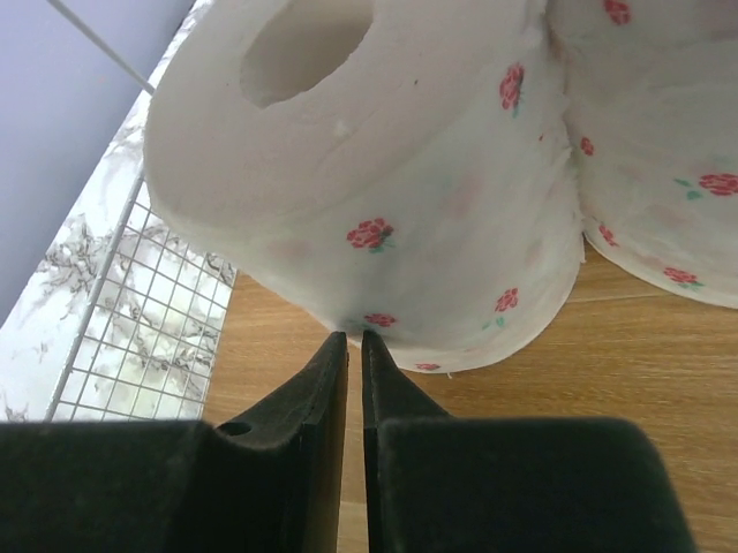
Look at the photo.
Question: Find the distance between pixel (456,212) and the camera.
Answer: Looks like 3.9in.

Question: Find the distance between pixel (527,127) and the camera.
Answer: Looks like 4.0in.

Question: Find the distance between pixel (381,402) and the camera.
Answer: Looks like 3.3in.

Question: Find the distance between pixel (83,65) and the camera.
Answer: Looks like 18.5in.

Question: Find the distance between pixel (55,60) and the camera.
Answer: Looks like 17.7in.

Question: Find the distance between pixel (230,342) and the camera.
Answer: Looks like 10.1in.

